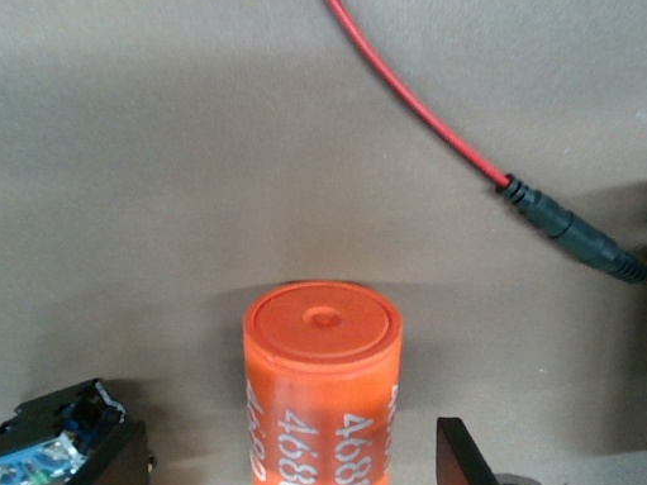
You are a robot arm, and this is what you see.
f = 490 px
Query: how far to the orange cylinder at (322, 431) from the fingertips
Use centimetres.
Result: ~3.7 centimetres
